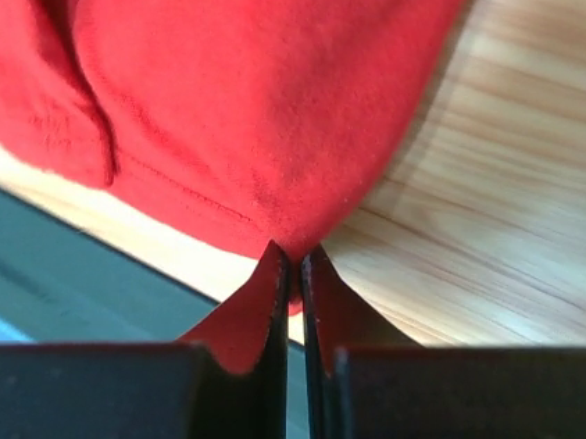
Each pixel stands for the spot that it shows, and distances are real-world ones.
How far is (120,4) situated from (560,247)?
0.390ft

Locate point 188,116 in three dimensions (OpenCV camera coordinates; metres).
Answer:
(-0.027, -0.027, 0.140)

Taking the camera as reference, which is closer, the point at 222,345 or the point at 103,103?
the point at 222,345

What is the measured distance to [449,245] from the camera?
0.126 metres

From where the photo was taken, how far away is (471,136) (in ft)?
0.349

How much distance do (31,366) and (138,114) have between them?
0.124 meters

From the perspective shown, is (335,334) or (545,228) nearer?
(335,334)

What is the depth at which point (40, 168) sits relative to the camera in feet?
0.625

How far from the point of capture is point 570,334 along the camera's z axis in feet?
0.406

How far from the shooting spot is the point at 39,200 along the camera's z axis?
220mm

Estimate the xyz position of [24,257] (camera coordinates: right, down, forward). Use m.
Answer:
(-0.126, 0.018, 0.254)

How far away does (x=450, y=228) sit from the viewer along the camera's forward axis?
123 mm

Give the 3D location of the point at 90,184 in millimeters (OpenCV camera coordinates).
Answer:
(-67, -12, 179)

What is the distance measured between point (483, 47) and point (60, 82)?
119mm

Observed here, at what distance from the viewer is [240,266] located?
175mm

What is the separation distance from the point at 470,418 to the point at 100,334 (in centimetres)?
25.5

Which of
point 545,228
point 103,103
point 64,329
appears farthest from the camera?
point 64,329

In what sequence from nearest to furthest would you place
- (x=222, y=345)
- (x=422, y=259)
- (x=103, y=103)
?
1. (x=222, y=345)
2. (x=422, y=259)
3. (x=103, y=103)

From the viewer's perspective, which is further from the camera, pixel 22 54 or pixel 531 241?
pixel 22 54

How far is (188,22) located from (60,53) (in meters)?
0.050

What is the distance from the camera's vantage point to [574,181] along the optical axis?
0.331ft

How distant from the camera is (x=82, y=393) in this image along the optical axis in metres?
0.033

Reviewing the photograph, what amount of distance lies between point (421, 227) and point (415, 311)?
3.0cm
